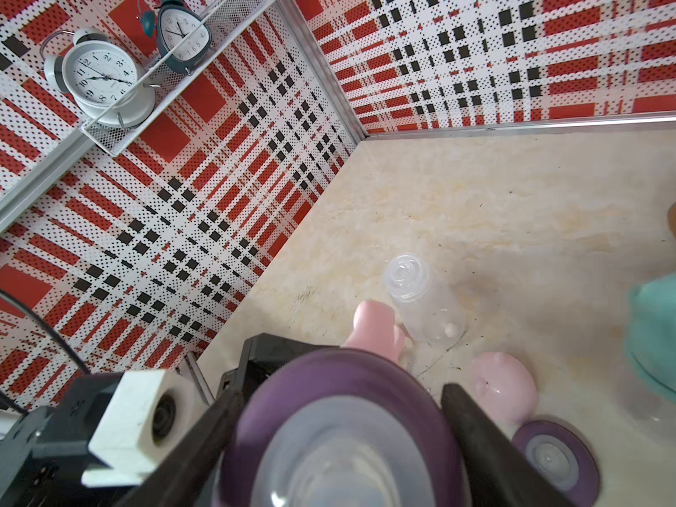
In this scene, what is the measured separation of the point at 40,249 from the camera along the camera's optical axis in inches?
19.74

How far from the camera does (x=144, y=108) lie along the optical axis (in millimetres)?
483

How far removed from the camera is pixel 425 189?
58.2cm

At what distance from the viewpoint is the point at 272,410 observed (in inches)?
2.86

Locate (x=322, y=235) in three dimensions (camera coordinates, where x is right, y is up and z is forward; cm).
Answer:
(-3.7, 4.2, 68.4)

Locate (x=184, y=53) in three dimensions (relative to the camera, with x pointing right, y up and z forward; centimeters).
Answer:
(-26.6, 32.5, 48.8)

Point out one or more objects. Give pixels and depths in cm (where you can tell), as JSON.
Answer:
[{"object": "pink cap", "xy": [502, 390], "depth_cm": 29.6}, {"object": "loose purple collar", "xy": [554, 456], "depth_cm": 26.4}, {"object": "purple teat collar", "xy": [325, 372]}]

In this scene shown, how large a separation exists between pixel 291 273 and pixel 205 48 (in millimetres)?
438

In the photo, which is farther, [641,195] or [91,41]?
[91,41]

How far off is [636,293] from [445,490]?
21.5cm

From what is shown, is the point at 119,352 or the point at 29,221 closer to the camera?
the point at 29,221

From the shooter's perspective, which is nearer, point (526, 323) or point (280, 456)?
point (280, 456)

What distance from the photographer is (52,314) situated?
1.754 ft

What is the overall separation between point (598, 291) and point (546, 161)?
229mm

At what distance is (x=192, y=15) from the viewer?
0.481 meters

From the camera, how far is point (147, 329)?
64.5 cm

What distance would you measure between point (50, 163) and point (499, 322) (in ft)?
2.392

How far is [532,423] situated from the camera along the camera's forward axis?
291mm
